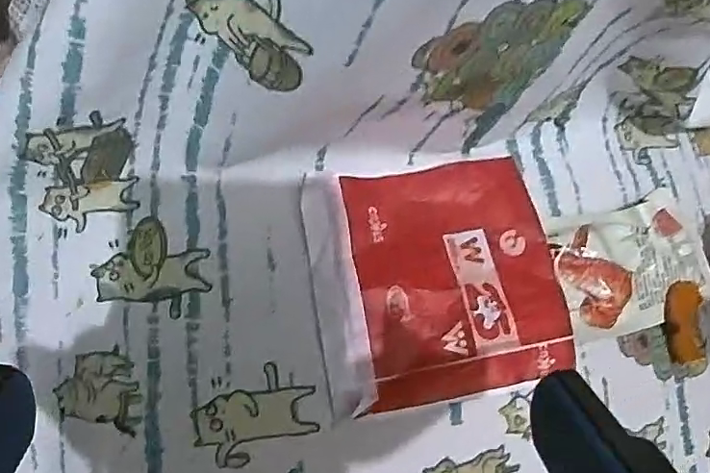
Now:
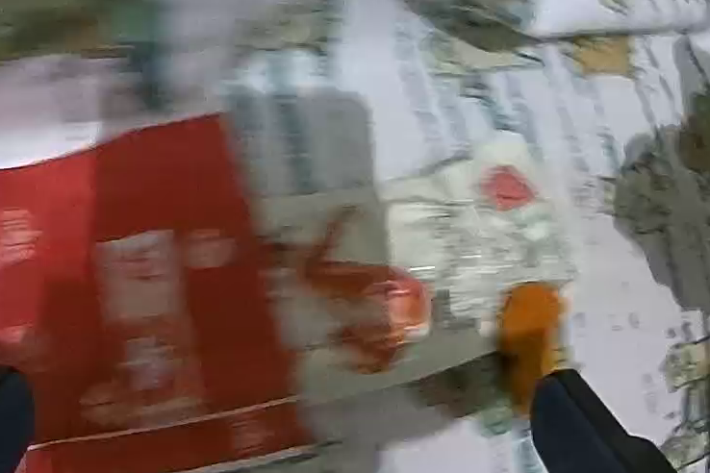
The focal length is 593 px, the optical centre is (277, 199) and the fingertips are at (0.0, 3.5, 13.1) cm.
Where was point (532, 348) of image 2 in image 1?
[684, 324]
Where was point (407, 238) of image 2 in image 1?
[620, 247]
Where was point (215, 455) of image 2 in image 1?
[525, 374]
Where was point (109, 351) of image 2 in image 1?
[460, 305]
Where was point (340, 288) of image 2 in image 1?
[587, 274]
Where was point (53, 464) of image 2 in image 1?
[413, 387]
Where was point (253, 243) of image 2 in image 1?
[539, 242]
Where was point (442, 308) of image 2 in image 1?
[638, 291]
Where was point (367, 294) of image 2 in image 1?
[601, 279]
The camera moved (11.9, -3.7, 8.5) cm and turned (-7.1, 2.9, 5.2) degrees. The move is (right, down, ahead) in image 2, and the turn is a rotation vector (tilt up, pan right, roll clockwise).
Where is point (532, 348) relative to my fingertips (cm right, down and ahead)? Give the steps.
In image 1: (684, 324)
Lens distortion: too large to triangulate
Estimated depth ≈ 18.0 cm
Right of the camera ≈ 8.5 cm
Down from the camera ≈ 5.0 cm
Offset = (right, down, depth) − fingertips = (8.5, 5.0, 18.0) − (0.0, 3.5, 13.1) = (8.5, 1.5, 4.9) cm
If I closed now, would that point be between the fingertips? no
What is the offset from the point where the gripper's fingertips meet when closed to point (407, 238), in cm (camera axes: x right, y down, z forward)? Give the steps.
In image 1: (620, 247)
Lens distortion: too large to triangulate
Estimated depth ≈ 18.4 cm
Right of the camera = (x − centre x) × depth / focal length = (407 − 277) × 18.4 / 593 = 4.0 cm
Down from the camera = (y − centre y) × depth / focal length = (238 − 199) × 18.4 / 593 = 1.2 cm
Offset = (right, down, depth) − fingertips = (4.0, 1.2, 18.4) − (0.0, 3.5, 13.1) = (4.0, -2.3, 5.3) cm
If I closed now, would that point be between the fingertips? no
